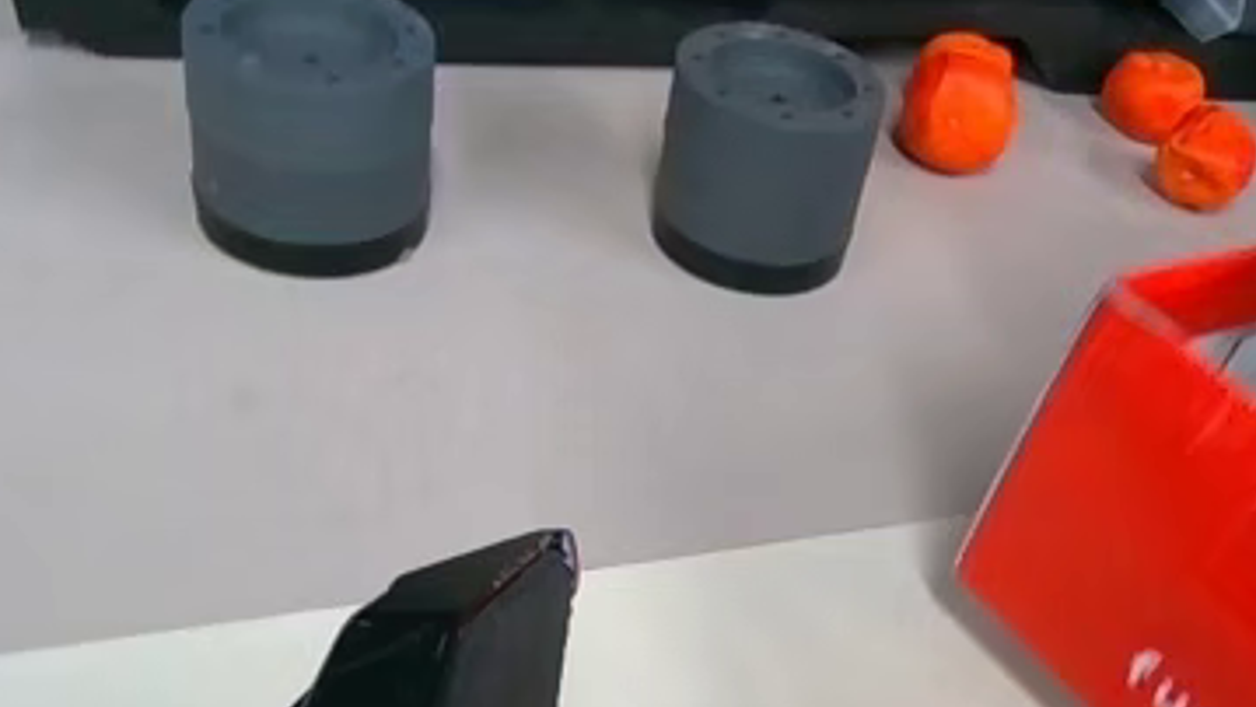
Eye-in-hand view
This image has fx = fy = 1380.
The width of the grey cylinder at pixel (771, 106) is 59mm.
The depth of the grey cylinder at pixel (771, 106) is 391mm.
